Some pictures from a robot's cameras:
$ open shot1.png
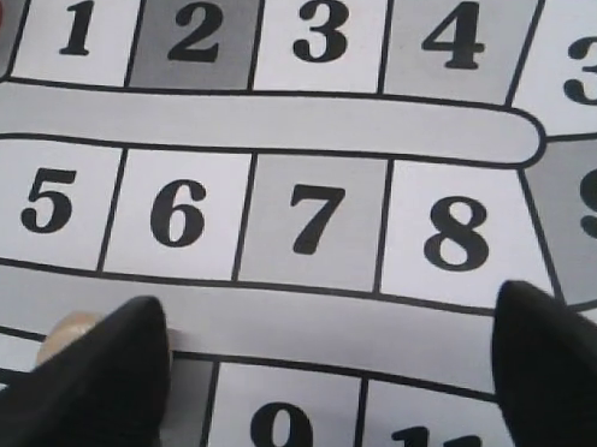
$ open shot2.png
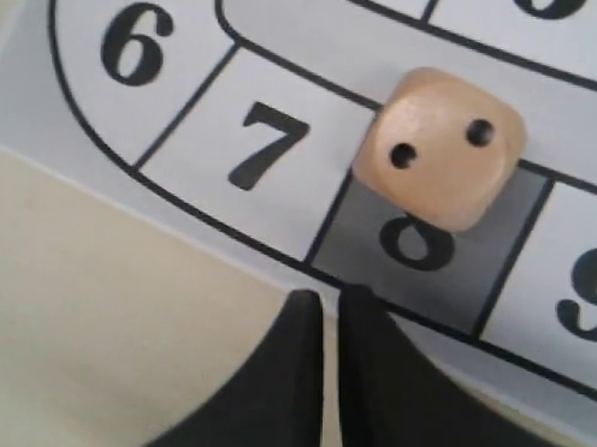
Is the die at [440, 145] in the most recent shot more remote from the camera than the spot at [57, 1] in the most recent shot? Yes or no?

no

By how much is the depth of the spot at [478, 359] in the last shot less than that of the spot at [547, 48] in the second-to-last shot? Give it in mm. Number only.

38

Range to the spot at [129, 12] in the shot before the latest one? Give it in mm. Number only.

218

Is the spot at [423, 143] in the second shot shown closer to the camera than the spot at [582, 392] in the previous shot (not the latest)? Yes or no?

no

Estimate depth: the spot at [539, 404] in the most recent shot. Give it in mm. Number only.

148

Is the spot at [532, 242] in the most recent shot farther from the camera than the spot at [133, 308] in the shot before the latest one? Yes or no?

yes

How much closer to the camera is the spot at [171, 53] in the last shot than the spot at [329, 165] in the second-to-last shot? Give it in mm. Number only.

34

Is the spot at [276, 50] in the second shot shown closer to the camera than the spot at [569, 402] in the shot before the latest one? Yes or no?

no

